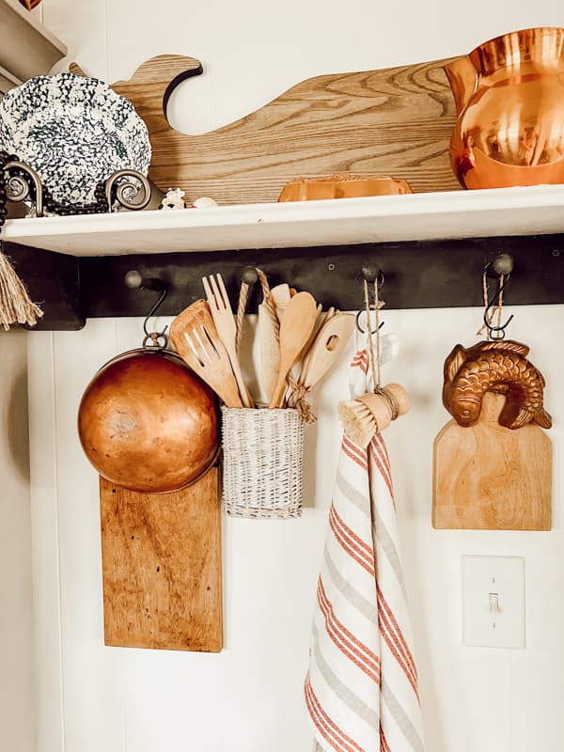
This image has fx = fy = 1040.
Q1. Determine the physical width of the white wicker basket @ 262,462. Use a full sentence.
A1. The true width of the white wicker basket @ 262,462 is 0.3 ft.

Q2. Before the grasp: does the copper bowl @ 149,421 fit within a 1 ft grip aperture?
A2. yes

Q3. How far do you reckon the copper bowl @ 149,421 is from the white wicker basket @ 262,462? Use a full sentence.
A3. A straight line from the copper bowl @ 149,421 to the white wicker basket @ 262,462 would be 0.5 ft long.

